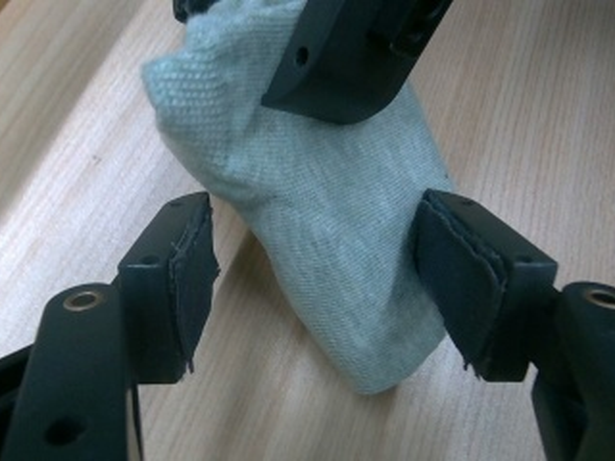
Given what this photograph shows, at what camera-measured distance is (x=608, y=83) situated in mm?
145

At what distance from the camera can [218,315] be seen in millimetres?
110

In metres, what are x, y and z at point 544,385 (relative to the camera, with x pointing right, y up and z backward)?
(0.039, -0.025, -0.070)

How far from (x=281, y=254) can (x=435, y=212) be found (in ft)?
0.113

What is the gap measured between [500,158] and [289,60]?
0.281 ft

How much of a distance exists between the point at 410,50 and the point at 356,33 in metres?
0.011

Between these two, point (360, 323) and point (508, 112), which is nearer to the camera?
point (360, 323)

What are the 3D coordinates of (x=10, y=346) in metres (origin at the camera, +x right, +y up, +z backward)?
(-0.076, -0.030, -0.103)

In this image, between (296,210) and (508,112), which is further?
(508,112)

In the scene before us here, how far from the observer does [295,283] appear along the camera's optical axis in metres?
0.096

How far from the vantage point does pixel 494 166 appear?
13.1 cm

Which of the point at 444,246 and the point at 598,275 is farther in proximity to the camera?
the point at 598,275

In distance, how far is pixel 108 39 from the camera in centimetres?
13.7

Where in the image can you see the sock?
(331, 231)

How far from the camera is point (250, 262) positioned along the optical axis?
11.5cm

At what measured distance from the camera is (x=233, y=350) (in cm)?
10.7

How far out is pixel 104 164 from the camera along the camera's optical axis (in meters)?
0.122

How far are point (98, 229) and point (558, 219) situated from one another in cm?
13.4
